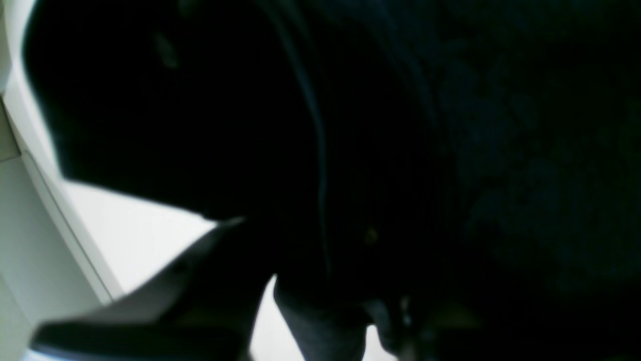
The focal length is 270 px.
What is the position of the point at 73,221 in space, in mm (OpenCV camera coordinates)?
(-306, 46, 326)

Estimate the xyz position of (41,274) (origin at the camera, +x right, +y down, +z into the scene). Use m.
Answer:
(-0.413, 0.132, 0.387)

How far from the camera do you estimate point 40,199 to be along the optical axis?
38.2 centimetres

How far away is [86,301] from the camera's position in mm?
424

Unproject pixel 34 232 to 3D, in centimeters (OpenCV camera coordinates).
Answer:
(-42.4, 7.2, 38.8)

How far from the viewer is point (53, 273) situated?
0.40 m

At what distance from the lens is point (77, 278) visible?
41.7 centimetres

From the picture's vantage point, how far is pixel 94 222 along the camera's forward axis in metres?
0.29

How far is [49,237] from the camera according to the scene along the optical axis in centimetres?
39.8

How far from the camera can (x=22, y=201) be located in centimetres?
38.0

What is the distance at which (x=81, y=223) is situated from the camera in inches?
12.39

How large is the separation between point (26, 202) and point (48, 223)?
0.132 feet

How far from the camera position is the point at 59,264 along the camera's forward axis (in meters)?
0.41
